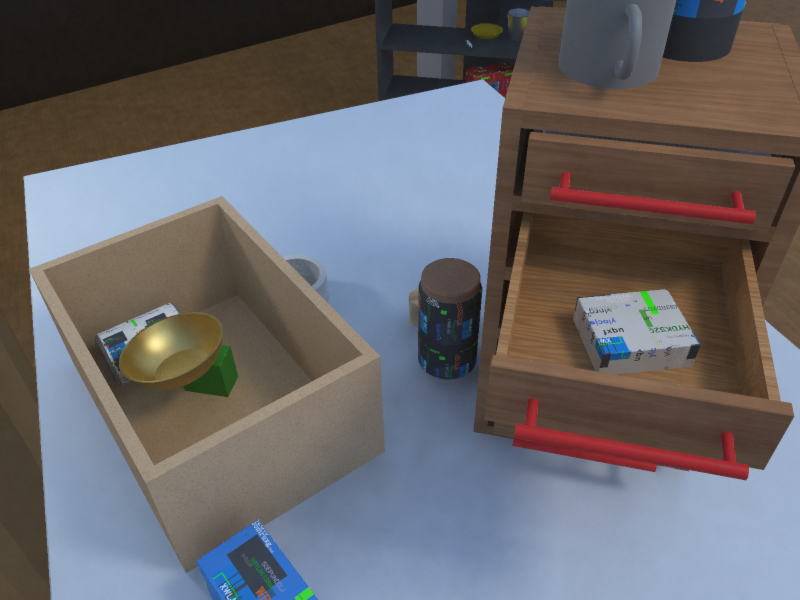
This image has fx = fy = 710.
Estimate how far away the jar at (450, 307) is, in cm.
95.8
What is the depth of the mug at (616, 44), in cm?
58.7
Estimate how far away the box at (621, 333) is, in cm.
58.5
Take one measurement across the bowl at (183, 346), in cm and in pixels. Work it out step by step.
True size ≈ 12.5 cm
Opposite edges: (125, 376), (222, 327)
Size in the image = sqrt((222 - 125)^2 + (376 - 327)^2) = 109 px
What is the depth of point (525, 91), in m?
0.615
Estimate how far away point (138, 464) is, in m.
0.659
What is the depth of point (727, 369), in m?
0.598
